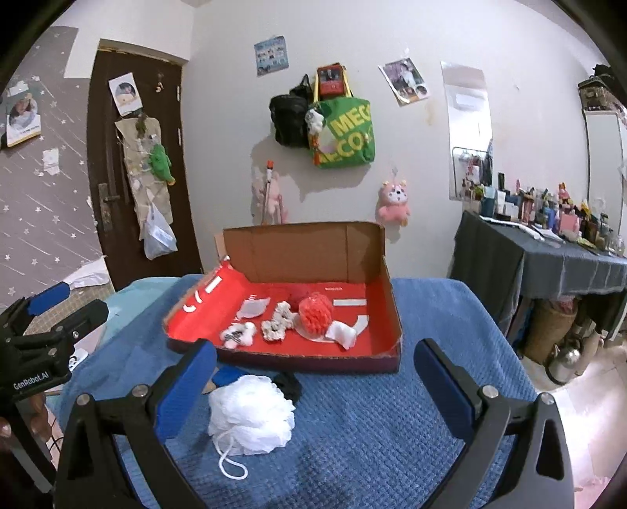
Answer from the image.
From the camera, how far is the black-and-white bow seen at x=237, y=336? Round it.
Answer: Approx. 14in
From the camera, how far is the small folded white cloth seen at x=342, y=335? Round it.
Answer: Approx. 13in
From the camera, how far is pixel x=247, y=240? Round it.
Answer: Approx. 20in
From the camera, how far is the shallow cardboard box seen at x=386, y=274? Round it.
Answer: Approx. 15in
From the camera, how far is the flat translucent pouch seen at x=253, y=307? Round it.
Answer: Approx. 17in
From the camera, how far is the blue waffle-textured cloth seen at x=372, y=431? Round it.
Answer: Approx. 8in
